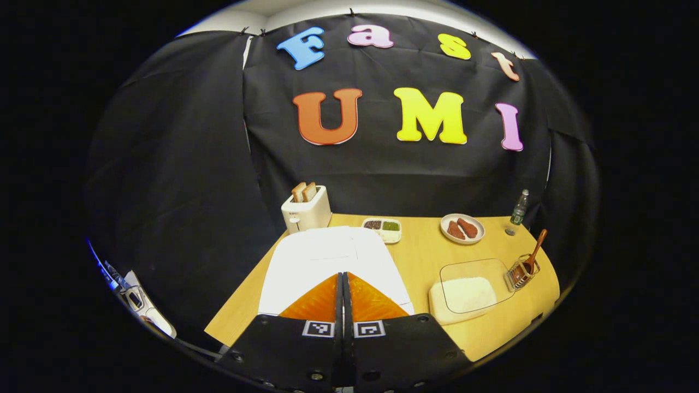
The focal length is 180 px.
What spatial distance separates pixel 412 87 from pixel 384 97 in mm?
148

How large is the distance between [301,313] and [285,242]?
231 millimetres

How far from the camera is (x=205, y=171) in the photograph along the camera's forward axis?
52.9cm

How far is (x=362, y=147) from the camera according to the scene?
0.732m

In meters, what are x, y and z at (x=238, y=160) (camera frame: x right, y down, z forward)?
(-0.516, -0.208, 0.669)

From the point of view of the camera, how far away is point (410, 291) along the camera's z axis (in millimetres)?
380

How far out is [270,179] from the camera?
0.809m

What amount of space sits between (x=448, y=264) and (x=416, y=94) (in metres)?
0.781

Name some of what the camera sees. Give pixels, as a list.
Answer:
- smooth white cooker [333, 262]

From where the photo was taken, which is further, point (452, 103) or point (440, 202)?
point (440, 202)

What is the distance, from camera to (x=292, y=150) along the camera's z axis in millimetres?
744

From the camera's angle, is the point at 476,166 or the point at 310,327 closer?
the point at 310,327

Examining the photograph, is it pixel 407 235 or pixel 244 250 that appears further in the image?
pixel 244 250

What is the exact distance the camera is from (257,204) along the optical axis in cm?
80.8

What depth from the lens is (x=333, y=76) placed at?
1.925ft

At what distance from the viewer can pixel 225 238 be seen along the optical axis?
64.9cm

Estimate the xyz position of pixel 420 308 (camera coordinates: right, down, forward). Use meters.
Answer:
(0.174, 0.302, 0.321)

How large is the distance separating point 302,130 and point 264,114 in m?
0.220
